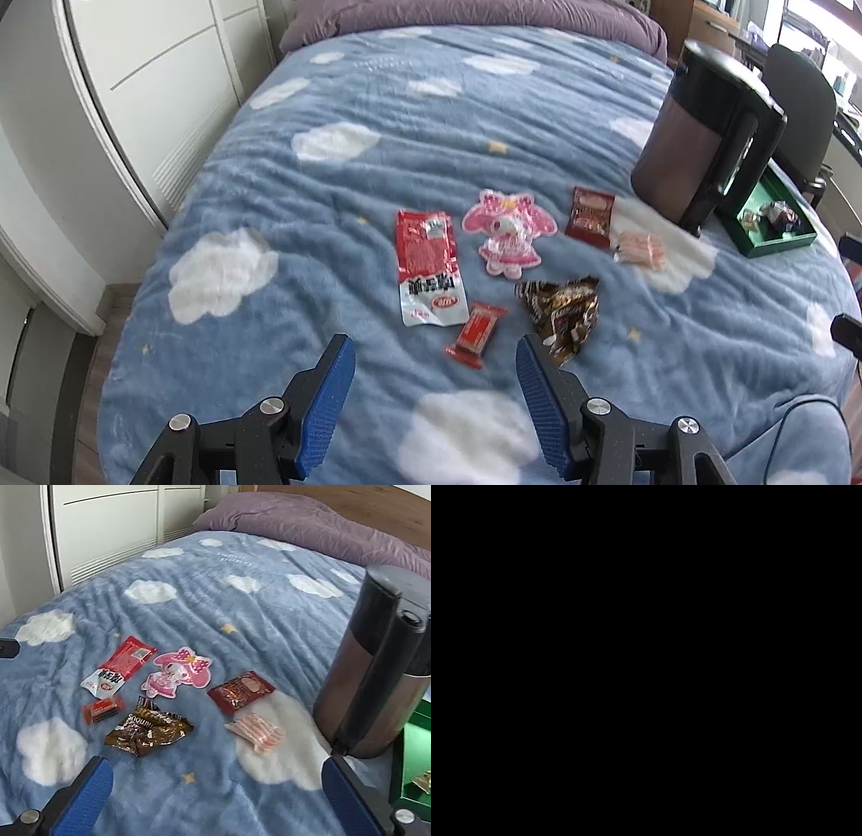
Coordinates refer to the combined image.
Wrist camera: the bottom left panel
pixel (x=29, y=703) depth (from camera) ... 14.7 inches
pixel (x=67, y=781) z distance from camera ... 11.2 inches
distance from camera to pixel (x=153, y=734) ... 12.8 inches
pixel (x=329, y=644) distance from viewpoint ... 20.9 inches
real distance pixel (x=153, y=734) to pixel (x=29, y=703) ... 9.1 inches
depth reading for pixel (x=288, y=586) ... 29.5 inches
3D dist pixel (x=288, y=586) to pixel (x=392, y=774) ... 22.7 inches
